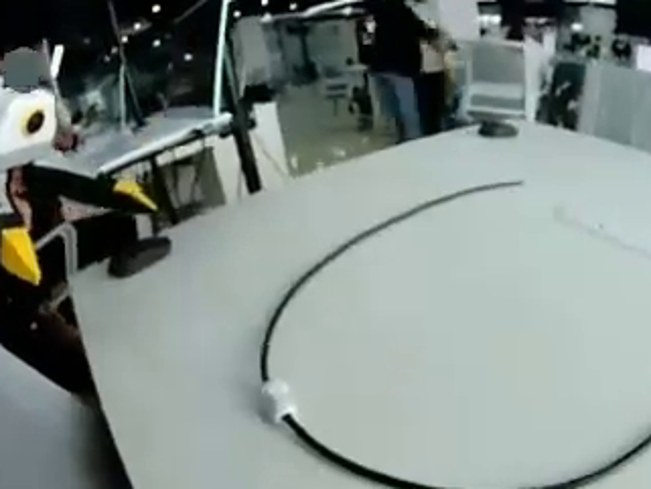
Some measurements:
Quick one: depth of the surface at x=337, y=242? That's 20.9 inches.
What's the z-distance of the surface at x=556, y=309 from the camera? Maybe 13.7 inches.
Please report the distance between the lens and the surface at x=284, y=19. That's 200.4 inches.
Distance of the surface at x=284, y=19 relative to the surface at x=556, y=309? ~223.8 inches
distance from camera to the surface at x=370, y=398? 11.4 inches or so.
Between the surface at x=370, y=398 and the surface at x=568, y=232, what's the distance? Estimated: 14.1 inches.
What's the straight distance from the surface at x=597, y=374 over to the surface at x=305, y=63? My estimate is 223.0 inches.
